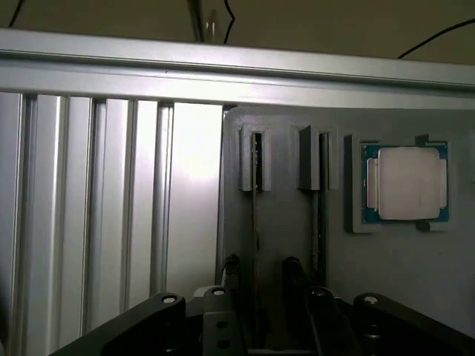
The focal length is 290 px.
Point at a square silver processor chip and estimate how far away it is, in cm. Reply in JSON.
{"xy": [406, 188], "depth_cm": 16.6}
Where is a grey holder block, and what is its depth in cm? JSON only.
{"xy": [248, 129], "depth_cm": 15.3}
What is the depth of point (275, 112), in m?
0.176
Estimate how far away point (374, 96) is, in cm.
18.7
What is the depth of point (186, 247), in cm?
18.0
